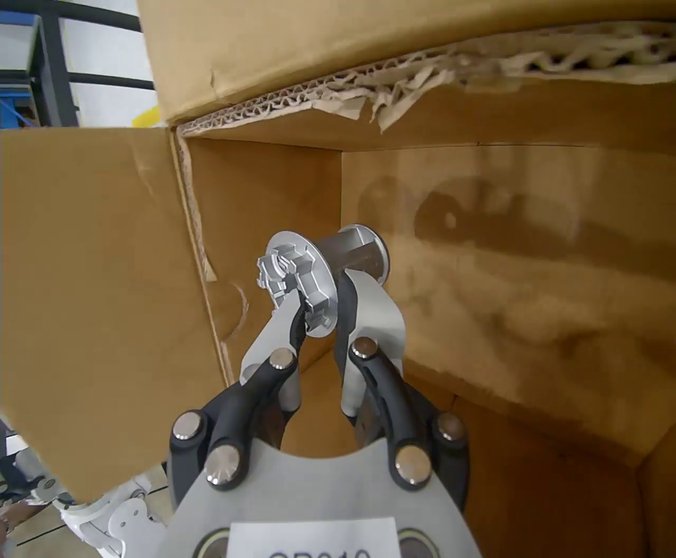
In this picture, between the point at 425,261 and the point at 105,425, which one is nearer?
the point at 105,425

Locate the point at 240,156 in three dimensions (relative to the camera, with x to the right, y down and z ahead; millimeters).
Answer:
(-53, -70, 145)

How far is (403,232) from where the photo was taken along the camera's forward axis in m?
0.229

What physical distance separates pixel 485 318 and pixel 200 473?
0.220 m

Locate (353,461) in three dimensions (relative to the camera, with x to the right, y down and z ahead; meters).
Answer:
(0.005, 0.043, 0.060)

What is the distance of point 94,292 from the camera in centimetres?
11.2

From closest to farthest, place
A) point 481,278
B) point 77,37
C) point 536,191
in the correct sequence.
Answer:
point 536,191
point 481,278
point 77,37

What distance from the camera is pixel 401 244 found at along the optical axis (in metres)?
0.234

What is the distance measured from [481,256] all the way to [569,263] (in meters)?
0.055

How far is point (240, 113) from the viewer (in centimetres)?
10.3

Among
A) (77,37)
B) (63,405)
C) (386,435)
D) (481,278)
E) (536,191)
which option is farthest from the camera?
(77,37)

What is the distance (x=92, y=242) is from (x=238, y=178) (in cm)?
7.7

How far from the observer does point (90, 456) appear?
0.421 feet

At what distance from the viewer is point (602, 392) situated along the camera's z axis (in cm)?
17.2

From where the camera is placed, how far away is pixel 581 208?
0.491 ft

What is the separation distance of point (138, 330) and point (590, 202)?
0.885 feet

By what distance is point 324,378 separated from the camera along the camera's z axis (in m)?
0.250

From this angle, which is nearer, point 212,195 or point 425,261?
point 212,195

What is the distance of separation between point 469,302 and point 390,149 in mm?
145

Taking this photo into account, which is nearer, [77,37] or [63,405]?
[63,405]

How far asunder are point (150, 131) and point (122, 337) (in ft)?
0.325

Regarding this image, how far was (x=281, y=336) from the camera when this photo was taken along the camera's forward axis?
0.317 ft

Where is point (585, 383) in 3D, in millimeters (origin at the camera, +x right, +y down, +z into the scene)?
(189, 77, 177)
